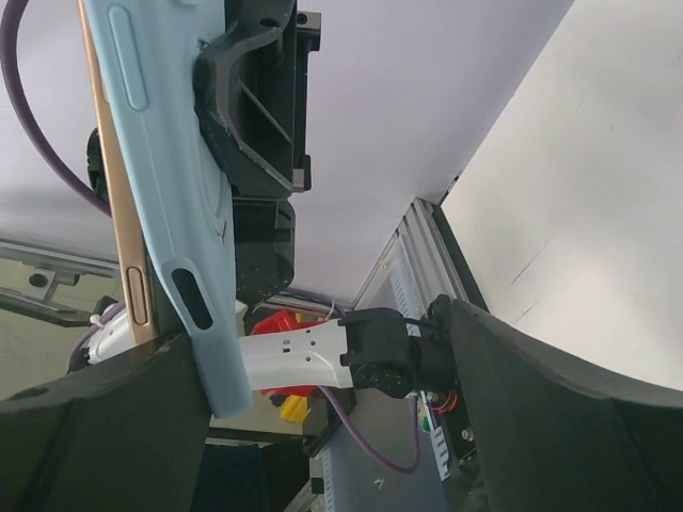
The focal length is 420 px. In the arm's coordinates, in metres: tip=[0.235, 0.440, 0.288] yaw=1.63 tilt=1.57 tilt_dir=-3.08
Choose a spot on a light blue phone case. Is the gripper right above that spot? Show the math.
Light blue phone case: pixel (151, 42)
Where the gripper would land: right of the picture
Gap right in the picture: about 0.070 m, after correcting for the viewing angle (in raw pixels, the point is left of the landing spot)
Gap up in the picture: about 0.003 m
Picture right, in the arm's axes = (cos(yaw), sin(yaw)) = (cos(1.63), sin(1.63)) = (-0.059, 0.998)
Picture up, in the arm's axes = (-sin(yaw), cos(yaw)) = (-0.998, -0.059)
Move = gap right * picture right + gap up * picture up = 0.070 * (-0.059, 0.998) + 0.003 * (-0.998, -0.059) = (-0.007, 0.070) m
Goal = tip + move = (0.235, 0.440) + (-0.007, 0.070) = (0.228, 0.510) m
Length of the move = sqrt((-0.007)^2 + 0.070^2) = 0.070 m
Lined up (within 0.02 m)? 0.070 >= 0.02, so no
